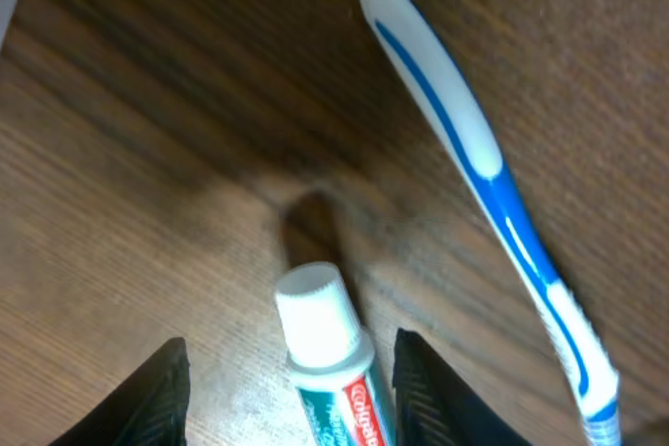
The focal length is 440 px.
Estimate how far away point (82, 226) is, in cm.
11.6
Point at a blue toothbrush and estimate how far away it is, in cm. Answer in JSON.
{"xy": [419, 57], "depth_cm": 9.7}
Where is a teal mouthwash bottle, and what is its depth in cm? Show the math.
Pixel: (331, 351)
Edge pixels: (289, 375), (373, 347)
Span in the image = sqrt((373 - 289)**2 + (375 - 347)**2) = 89 px
Real span ~ 2.1 cm
Depth = focal length * real span / span in the image = 440 * 2.1 / 89 = 10.4 cm
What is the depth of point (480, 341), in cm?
12.0
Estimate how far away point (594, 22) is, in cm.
10.1
